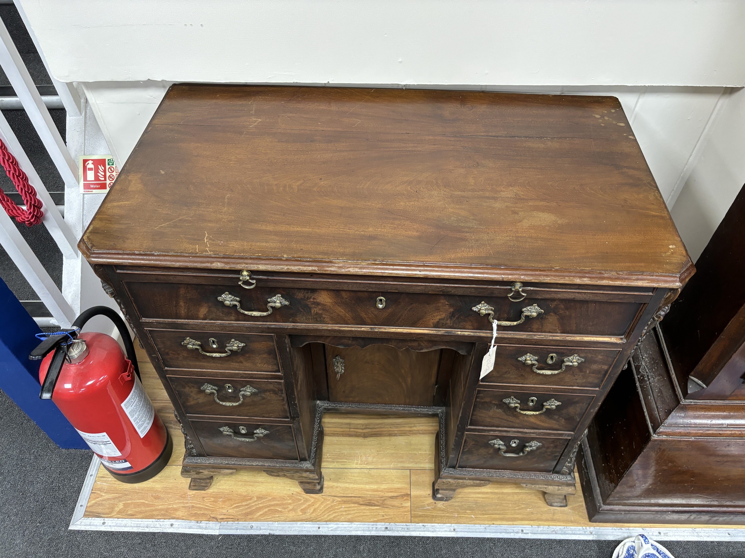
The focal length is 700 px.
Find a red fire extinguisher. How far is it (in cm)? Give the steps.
Pixel: (105, 398)
Opposite edges: (63, 329), (151, 477)
Size in pixels = sqrt((151 - 63)^2 + (477 - 329)^2) = 172 px
Real size ≈ 34.4 cm
Depth = focal length * real size / size in pixels = 700 * 34.4 / 172 = 140.0 cm
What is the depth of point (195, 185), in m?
1.171
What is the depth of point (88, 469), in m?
1.605
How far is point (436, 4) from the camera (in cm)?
126.9
